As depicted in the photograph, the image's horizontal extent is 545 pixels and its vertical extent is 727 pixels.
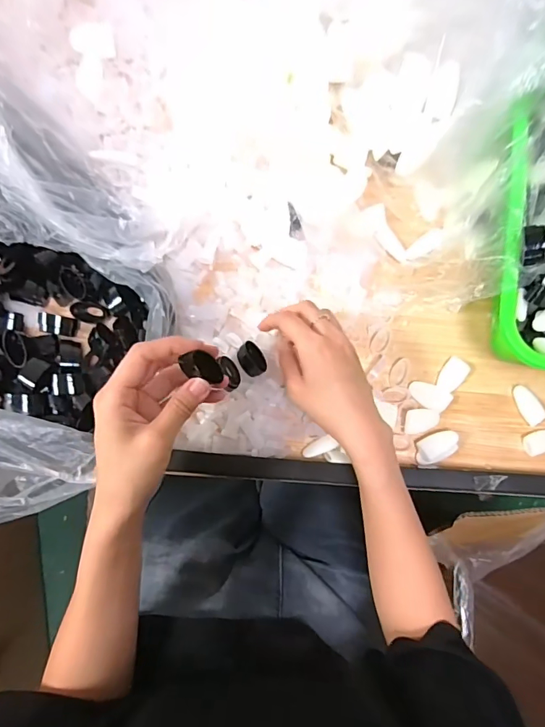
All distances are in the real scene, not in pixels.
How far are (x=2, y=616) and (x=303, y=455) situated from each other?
2.207ft

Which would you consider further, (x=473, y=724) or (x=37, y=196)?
(x=37, y=196)

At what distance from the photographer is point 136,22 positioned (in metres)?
0.53

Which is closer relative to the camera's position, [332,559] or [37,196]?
[37,196]

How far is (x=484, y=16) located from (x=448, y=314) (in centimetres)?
25.8

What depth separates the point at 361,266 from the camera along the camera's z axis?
498mm

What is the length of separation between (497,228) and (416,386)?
0.555 ft

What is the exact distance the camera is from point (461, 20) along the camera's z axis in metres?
0.47

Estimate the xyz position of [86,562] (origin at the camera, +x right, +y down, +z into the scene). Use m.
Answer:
(-0.145, 0.157, 0.317)

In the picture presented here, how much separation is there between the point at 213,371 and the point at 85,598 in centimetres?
20.8

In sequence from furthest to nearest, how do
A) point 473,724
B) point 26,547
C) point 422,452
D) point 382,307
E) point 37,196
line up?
point 26,547
point 382,307
point 422,452
point 37,196
point 473,724

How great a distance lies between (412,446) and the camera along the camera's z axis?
0.45 m

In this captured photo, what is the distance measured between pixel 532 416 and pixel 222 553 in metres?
0.38

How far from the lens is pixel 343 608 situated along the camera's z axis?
433 millimetres

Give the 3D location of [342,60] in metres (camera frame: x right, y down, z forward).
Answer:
(0.071, -0.290, 0.502)

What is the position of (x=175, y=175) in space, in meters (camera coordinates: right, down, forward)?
(-0.097, -0.180, 0.490)

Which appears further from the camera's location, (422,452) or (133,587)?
(422,452)

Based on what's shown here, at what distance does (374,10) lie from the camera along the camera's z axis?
1.643 feet

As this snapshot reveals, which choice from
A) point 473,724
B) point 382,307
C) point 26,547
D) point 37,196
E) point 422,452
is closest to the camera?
point 473,724

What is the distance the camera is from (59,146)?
1.407 feet

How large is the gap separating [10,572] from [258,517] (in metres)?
0.53

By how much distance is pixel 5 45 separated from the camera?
45.2cm

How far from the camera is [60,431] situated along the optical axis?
15.07 inches
